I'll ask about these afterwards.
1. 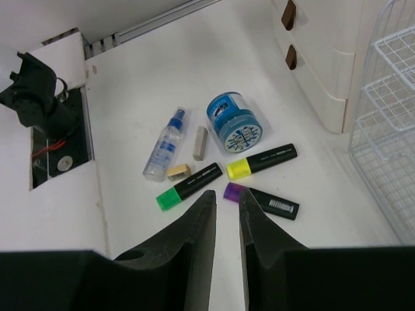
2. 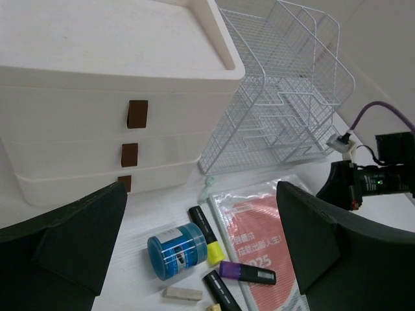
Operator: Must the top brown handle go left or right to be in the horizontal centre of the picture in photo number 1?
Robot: left
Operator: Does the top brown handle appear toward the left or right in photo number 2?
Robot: left
